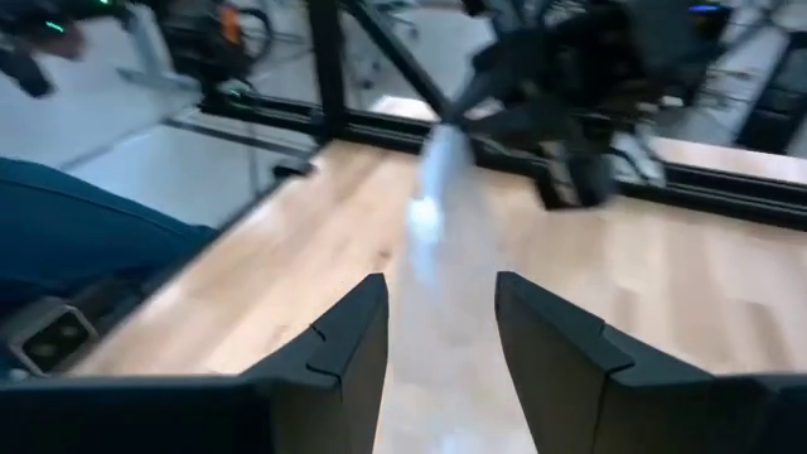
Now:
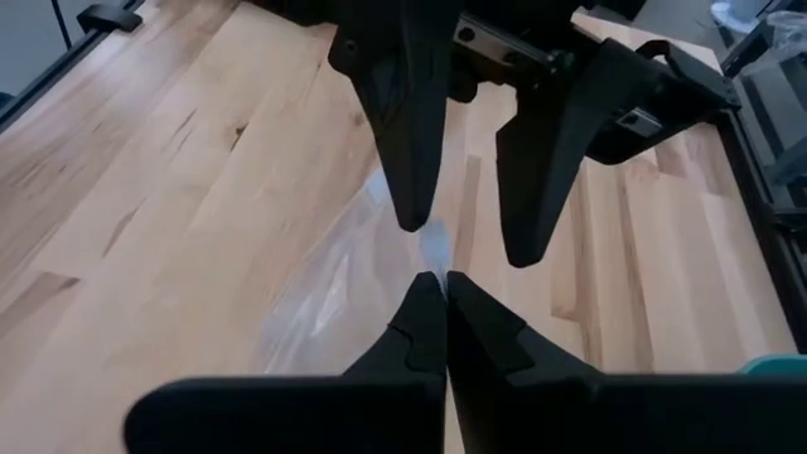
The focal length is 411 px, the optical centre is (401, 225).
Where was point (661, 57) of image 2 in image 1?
moved
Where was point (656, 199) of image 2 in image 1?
out of view
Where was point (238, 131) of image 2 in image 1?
[384, 256]
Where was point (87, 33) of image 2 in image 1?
[275, 179]
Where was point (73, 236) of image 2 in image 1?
[240, 343]
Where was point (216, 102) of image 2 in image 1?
[367, 232]
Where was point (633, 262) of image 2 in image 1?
out of view
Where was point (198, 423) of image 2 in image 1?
on the gripper
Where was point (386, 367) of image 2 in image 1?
on the gripper
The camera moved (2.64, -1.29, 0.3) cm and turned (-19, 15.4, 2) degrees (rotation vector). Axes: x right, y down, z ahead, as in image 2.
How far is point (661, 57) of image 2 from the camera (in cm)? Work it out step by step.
Match in image 1: it moved, so can't triangulate
Depth ≈ 15.1 cm
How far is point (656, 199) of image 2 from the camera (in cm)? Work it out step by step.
Match in image 1: out of view, so can't triangulate
Depth ≈ 43.1 cm
